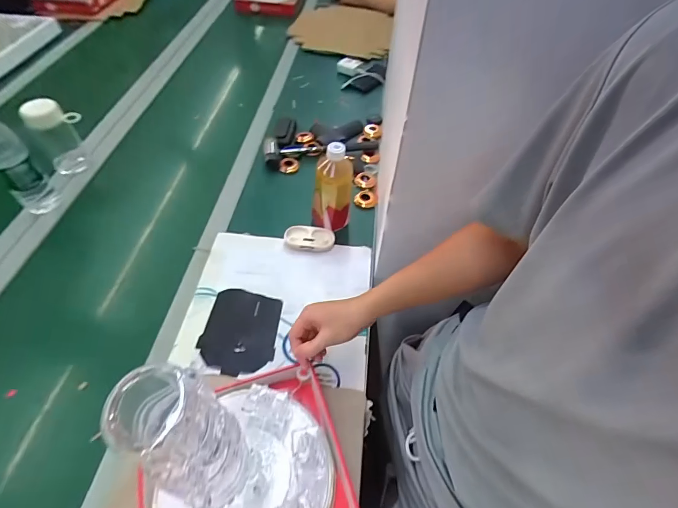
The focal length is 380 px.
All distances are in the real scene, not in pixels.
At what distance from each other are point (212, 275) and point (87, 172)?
451 millimetres

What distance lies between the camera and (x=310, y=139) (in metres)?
0.920

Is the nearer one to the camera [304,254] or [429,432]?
[429,432]

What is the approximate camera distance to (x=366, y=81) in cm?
113.3

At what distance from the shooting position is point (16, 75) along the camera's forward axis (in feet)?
3.740

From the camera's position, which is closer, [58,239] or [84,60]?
[58,239]

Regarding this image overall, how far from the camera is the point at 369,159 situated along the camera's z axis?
0.902 metres

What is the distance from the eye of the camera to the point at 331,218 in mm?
715

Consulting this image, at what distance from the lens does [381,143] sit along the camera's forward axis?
93.7cm

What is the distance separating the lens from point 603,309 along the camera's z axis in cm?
23.2

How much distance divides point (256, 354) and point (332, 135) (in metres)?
0.594

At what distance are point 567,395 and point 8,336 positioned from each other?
965 mm

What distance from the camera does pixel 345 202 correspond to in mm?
721

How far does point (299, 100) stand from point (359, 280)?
0.602m

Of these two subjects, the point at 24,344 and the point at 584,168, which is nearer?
the point at 584,168

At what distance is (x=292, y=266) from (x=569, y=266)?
50.2cm

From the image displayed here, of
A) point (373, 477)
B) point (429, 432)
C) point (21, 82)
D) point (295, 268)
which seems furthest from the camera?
point (21, 82)

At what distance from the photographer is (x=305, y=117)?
3.333ft

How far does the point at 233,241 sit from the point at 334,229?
19.6cm

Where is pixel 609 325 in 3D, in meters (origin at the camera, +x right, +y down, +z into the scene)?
(0.161, 0.043, 0.225)

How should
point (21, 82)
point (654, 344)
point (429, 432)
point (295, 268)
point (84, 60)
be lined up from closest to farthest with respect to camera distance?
point (654, 344)
point (429, 432)
point (295, 268)
point (21, 82)
point (84, 60)

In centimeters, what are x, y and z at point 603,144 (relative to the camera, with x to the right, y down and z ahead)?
(17.6, -7.3, 25.0)

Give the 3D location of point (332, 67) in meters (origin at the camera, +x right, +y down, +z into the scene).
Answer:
(-0.019, -0.565, 1.138)
